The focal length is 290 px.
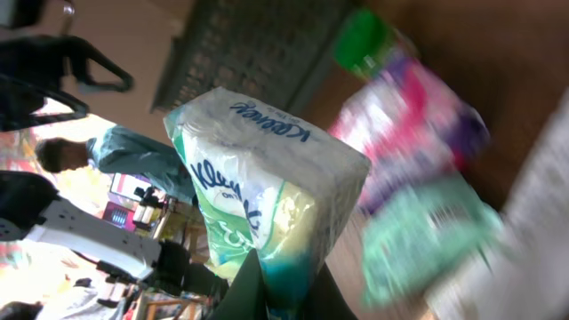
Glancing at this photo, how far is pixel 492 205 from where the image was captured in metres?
0.217

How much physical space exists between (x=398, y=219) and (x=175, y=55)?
0.452 m

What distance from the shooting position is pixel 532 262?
154 millimetres

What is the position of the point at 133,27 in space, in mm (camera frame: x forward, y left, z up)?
(742, 384, 342)

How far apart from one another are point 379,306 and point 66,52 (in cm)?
43.2

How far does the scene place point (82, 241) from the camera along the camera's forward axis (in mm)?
464

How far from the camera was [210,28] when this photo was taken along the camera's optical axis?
495 millimetres

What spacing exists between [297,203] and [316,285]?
0.022 m

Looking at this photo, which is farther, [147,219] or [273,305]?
[147,219]

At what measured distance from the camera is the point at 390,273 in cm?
23.1

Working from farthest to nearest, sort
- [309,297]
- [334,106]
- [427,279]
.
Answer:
[334,106] > [427,279] > [309,297]

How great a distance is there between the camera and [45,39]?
1.026 feet

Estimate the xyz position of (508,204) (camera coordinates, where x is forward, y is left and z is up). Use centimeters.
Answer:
(20.8, -16.5, -3.3)

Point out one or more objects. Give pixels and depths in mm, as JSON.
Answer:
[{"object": "pack", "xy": [266, 186], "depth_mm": 67}]

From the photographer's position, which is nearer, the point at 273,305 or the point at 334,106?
the point at 273,305

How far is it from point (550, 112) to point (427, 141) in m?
0.084

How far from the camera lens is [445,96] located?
0.762 feet

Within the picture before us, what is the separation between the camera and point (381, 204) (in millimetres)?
268
